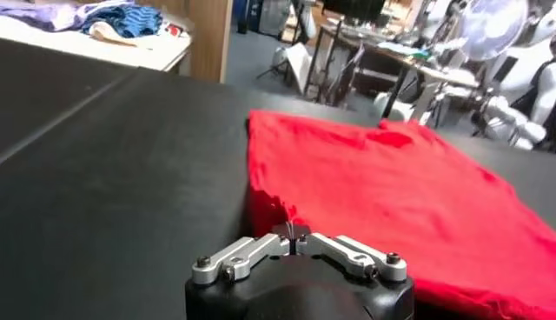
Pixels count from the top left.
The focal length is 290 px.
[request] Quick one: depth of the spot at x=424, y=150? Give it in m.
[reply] 0.58 meters.
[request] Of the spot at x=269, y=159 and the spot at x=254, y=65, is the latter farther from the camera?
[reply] Yep.
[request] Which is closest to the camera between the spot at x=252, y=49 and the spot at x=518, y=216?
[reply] The spot at x=518, y=216.
